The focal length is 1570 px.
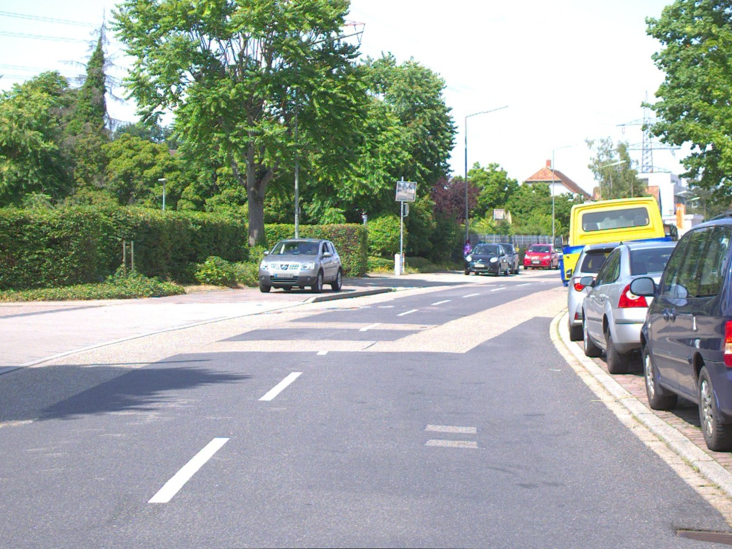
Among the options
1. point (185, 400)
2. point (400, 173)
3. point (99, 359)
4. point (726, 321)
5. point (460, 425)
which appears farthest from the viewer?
point (400, 173)

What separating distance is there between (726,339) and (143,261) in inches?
1278

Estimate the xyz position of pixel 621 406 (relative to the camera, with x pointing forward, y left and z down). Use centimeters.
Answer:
(1438, -233, 120)

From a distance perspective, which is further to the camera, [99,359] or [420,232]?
[420,232]

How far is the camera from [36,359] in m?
19.6

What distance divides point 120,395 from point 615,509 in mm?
6786

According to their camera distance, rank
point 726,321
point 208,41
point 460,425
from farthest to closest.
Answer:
point 208,41 → point 460,425 → point 726,321

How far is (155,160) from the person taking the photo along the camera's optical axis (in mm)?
77559

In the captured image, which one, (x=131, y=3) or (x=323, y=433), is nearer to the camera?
(x=323, y=433)

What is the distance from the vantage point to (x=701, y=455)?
1120 cm

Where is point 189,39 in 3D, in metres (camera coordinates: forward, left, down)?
(53.08, 5.99, -7.93)

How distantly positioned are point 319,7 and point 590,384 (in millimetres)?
38889

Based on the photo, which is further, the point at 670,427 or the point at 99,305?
the point at 99,305

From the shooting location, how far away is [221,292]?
4024cm

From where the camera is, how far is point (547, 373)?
1728 cm

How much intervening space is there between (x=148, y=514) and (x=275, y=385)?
7123 millimetres

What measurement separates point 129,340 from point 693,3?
111 feet

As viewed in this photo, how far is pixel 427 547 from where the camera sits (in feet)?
25.1

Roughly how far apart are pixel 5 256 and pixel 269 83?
17.6 metres

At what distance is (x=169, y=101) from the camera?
183ft

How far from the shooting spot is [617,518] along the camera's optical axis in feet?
28.7

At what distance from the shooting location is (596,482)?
9926 mm

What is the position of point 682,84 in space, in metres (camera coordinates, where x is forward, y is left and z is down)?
(52.59, -10.59, -6.32)
